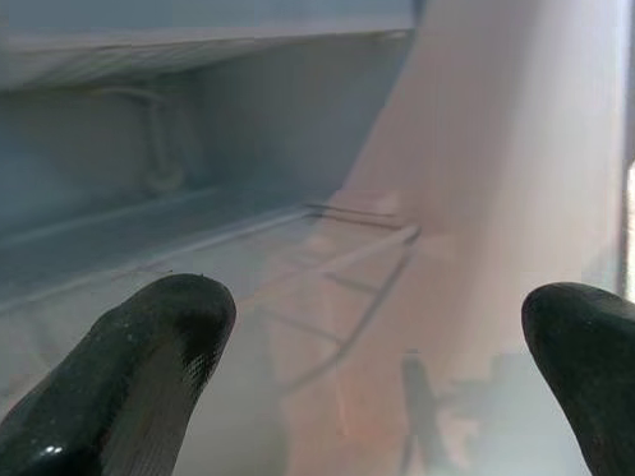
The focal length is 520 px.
Is the gap between the camera and the spot at (578, 137) smaller than 8 cm? Return a boolean.
False

Give me the depth of the spot at (86, 193).
36.7 cm.

How far away does the spot at (408, 157) sit from the point where this was shot?
27.5 cm.

